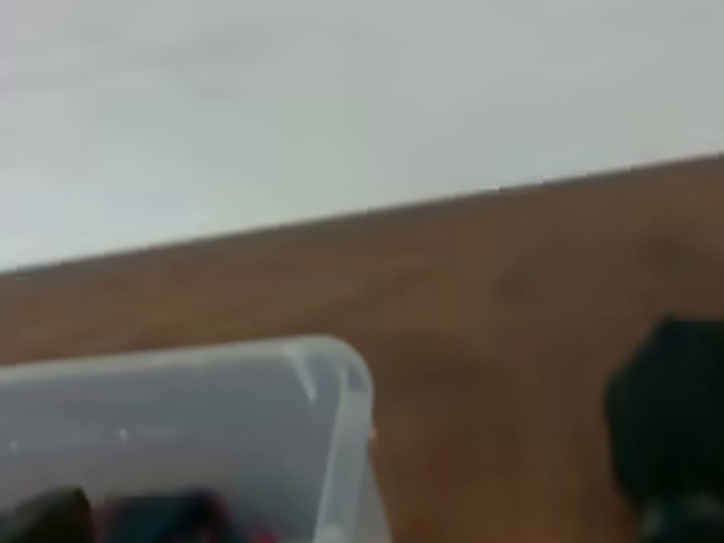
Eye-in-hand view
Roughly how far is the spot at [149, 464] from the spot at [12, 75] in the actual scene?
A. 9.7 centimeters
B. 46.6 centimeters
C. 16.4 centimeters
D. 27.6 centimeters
D
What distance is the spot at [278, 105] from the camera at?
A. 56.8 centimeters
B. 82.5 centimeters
A
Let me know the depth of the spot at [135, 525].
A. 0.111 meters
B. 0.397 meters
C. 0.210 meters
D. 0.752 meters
B
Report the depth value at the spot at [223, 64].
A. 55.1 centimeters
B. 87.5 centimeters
A
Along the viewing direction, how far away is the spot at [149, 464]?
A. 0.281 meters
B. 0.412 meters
B
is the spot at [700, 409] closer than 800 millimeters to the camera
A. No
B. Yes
B
